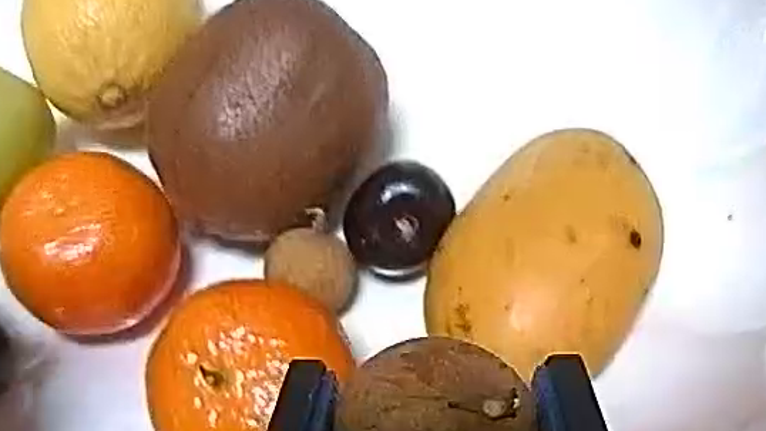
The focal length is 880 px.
> From the camera's view, which side of the small tan round fruit at (432, 428) faces away from the brown round fruit at (274, 101), left or right, so a sideways reach there won't hit the brown round fruit at (274, 101)?
right
> A vertical line sweeps across the photo from left to right. Which does it reach last, the brown round fruit at (274, 101) or the small tan round fruit at (432, 428)?
the small tan round fruit
> After a quarter turn clockwise of the image, which of the small tan round fruit at (432, 428) or the brown round fruit at (274, 101) lies closer to the left edge?
the small tan round fruit
